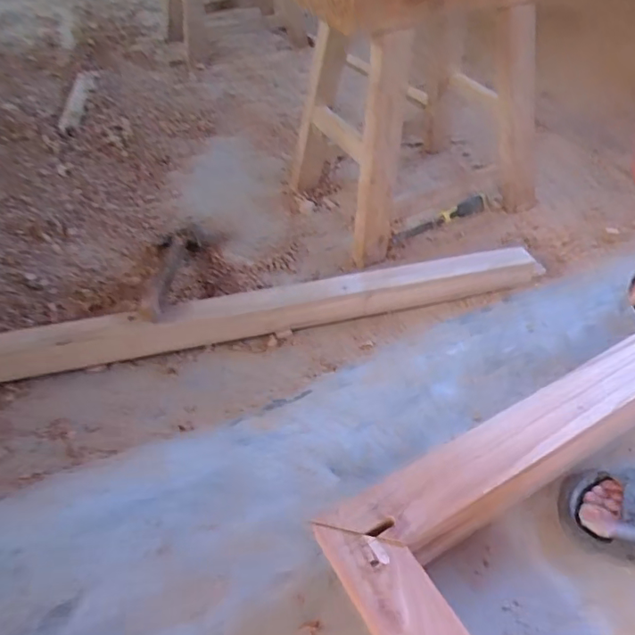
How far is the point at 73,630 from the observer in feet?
1.864

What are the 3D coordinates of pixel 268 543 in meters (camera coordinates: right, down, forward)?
(-0.056, 0.259, 0.618)

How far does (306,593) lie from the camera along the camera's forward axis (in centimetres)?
58.6

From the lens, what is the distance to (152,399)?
2.885 ft

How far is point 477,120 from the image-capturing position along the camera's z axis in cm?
142.3

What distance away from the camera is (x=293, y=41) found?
6.451 feet

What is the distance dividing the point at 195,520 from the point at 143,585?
0.087 metres

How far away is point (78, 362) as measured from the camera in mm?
890

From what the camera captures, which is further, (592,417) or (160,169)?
(160,169)

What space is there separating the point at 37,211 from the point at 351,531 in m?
1.052

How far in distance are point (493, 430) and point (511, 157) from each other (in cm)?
75.1

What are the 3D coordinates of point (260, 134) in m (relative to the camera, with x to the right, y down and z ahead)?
(-0.156, -0.503, 1.481)

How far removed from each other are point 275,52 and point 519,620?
1919mm

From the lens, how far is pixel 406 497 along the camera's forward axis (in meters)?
0.581

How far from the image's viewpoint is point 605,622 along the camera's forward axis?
1.802ft

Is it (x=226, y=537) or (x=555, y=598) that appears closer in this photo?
(x=555, y=598)

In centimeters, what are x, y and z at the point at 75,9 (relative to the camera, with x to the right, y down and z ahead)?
(-108.2, -137.7, 241.0)

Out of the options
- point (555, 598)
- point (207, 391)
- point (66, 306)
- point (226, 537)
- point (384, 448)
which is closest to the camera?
point (555, 598)

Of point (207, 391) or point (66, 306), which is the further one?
point (66, 306)

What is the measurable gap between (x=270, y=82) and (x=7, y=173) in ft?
2.627

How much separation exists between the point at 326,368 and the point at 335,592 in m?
0.387

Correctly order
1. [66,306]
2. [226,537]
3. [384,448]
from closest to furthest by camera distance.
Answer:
[226,537] < [384,448] < [66,306]

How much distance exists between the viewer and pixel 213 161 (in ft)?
4.637
